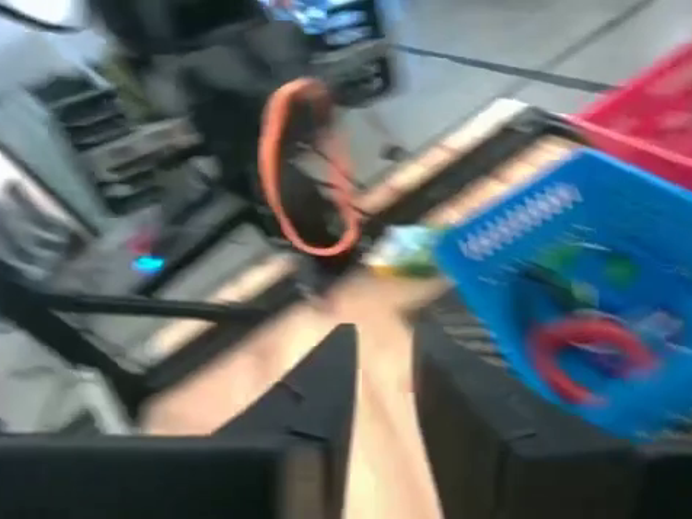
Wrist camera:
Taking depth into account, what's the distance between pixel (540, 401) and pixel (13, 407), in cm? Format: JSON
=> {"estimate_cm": 389.3}
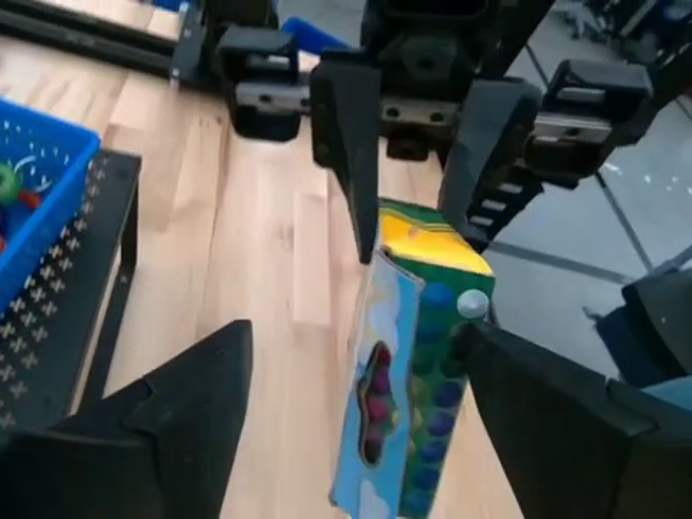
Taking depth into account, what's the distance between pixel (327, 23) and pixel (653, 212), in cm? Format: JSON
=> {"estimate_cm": 224.2}
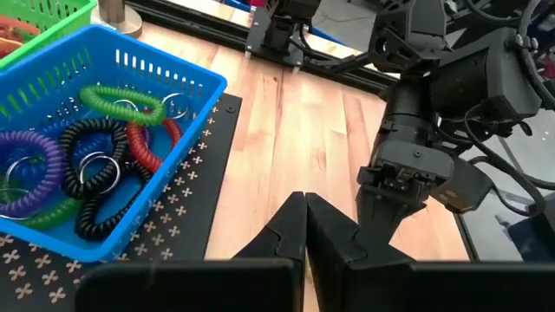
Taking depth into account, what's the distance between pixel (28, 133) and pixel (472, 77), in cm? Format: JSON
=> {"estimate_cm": 33.4}
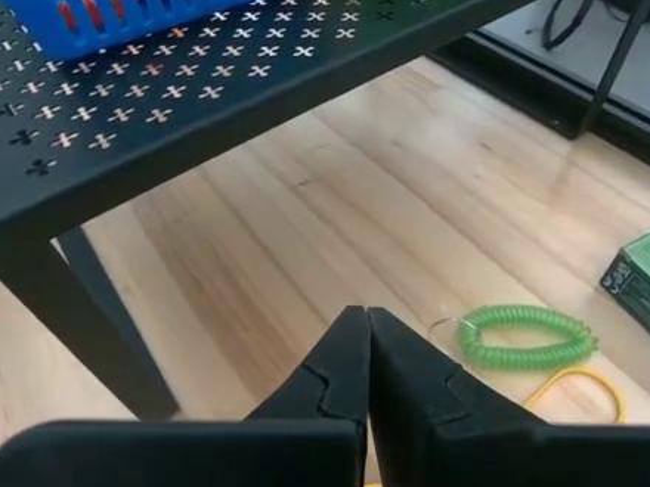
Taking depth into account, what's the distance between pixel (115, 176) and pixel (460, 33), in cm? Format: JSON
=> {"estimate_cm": 12.2}
